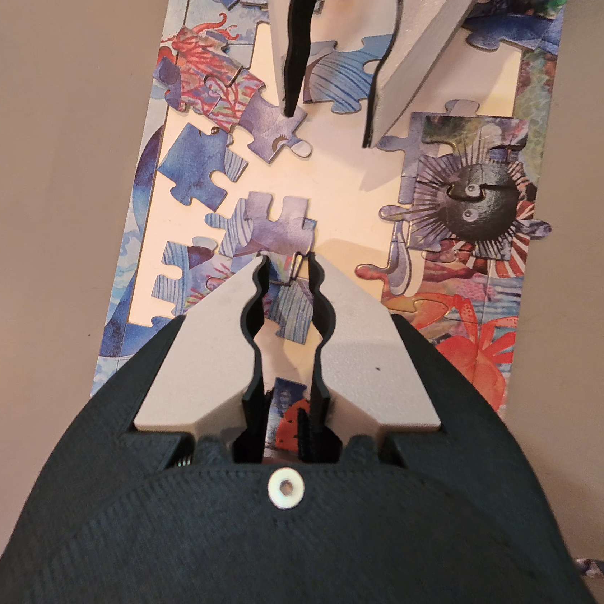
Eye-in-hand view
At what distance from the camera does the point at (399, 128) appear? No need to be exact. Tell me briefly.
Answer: About 15 centimetres from the camera.
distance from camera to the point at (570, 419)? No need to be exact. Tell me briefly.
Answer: 14 centimetres, roughly.
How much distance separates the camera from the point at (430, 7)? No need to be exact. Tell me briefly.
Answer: Looks like 8 centimetres.
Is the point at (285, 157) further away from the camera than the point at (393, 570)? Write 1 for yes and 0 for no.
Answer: 1
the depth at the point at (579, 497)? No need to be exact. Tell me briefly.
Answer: Approximately 14 centimetres.
